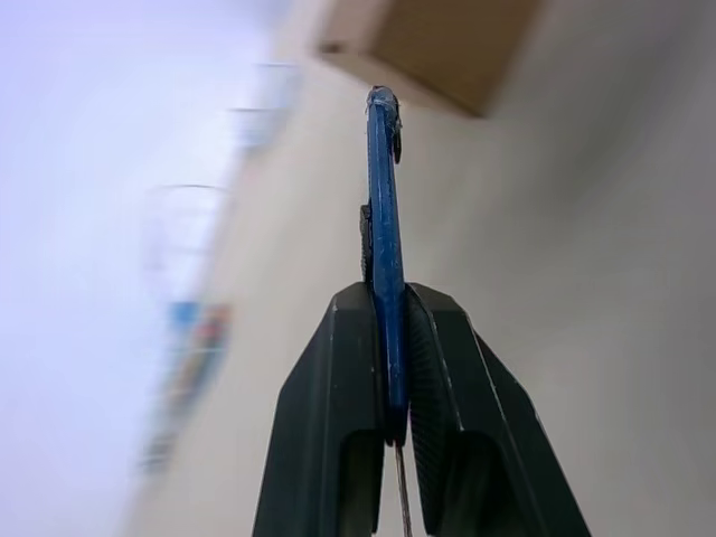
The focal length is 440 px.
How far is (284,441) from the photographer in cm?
6.0

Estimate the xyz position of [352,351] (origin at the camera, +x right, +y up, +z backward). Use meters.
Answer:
(-0.001, -0.012, -0.068)

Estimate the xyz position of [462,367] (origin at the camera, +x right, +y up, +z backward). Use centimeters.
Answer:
(1.6, -1.5, -6.6)

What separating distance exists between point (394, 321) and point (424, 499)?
0.096 feet

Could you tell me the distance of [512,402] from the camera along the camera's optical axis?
2.54 inches

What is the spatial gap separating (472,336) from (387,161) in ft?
0.166

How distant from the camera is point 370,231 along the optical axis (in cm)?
9.7

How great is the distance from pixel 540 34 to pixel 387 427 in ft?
0.562

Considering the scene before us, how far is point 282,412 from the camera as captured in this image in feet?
0.209

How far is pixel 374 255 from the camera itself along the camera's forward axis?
0.093 m

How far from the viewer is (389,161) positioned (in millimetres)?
106

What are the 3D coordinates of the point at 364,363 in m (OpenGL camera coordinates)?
(0.001, -0.014, -0.066)

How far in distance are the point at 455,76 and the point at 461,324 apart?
13.6 centimetres

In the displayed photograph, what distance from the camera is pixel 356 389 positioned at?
0.205 feet

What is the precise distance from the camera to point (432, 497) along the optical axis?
6.7cm

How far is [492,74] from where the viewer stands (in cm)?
18.0

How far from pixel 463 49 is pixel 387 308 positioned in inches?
5.27

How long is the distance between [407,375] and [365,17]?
14.5cm
